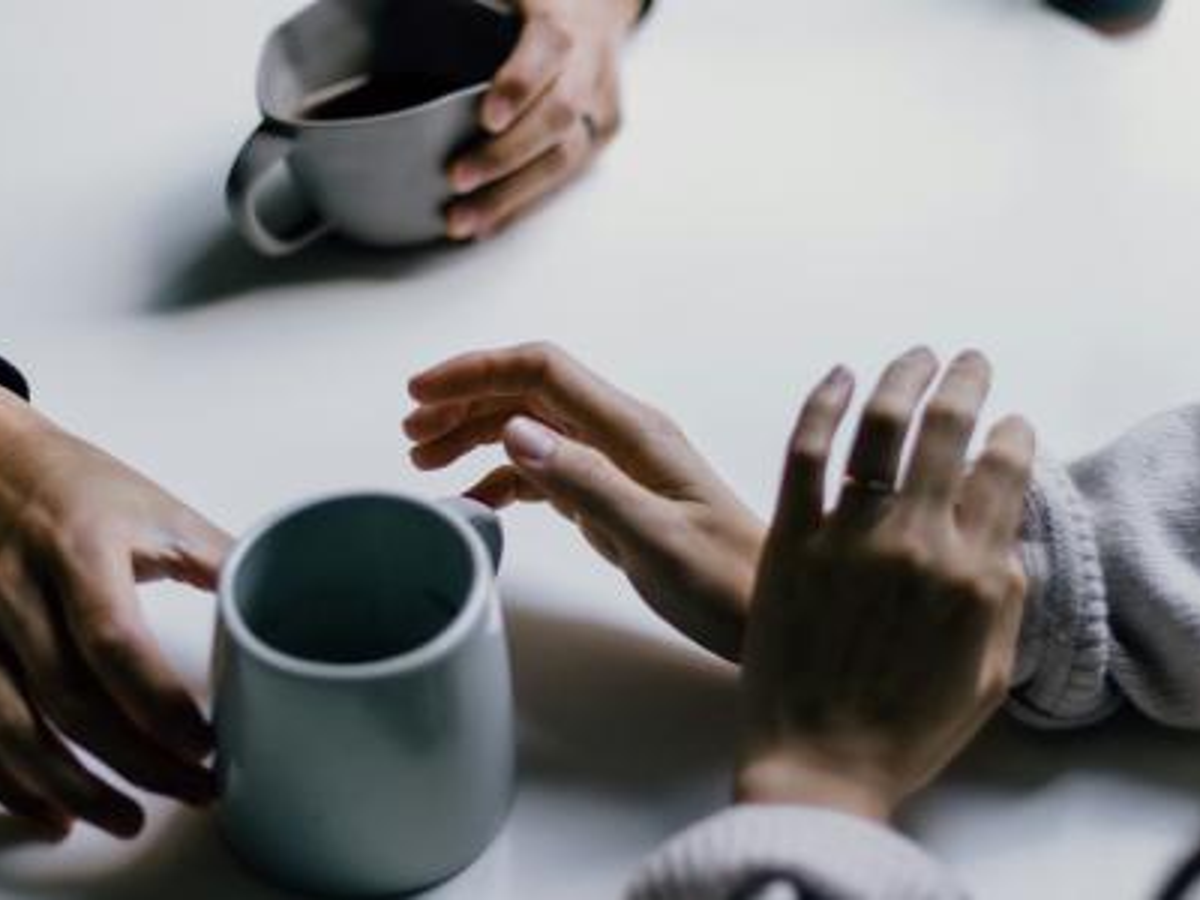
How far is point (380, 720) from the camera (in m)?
0.568
